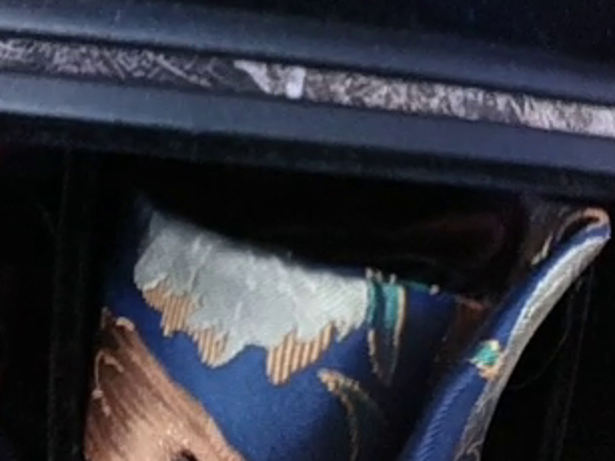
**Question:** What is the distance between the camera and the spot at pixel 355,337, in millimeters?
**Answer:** 81 millimeters

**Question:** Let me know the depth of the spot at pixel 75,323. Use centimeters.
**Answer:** 10.4 centimeters

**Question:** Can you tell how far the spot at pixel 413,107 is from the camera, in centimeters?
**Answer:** 8.3 centimeters

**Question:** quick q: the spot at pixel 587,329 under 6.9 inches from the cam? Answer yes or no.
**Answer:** yes

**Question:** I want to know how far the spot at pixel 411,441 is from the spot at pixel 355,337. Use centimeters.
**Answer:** 1.4 centimeters

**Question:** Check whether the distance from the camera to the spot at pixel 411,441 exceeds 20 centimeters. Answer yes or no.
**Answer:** no

